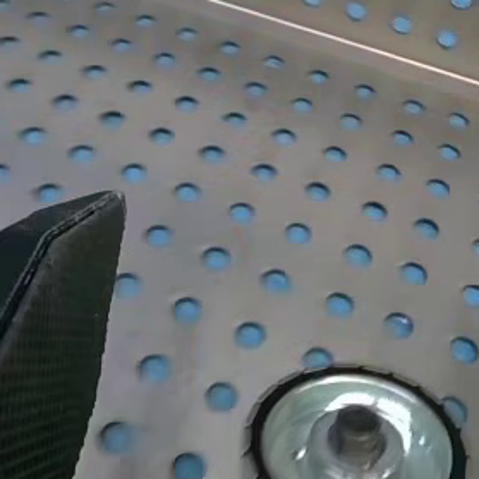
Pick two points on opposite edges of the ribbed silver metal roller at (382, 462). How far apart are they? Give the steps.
Physical size ~ 3.5 cm
Edges: (244, 462), (467, 462)
Size in the image = 467 - 244 = 223 px
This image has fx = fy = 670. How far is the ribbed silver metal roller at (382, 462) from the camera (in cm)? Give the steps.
Depth = focal length * physical size / size in the image = 670 * 3.5 / 223 = 10.5 cm
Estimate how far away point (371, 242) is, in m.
0.166
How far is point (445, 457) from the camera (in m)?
0.106
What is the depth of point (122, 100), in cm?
19.1
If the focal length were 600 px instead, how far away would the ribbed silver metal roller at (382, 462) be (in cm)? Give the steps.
Depth = focal length * physical size / size in the image = 600 * 3.5 / 223 = 9.4 cm
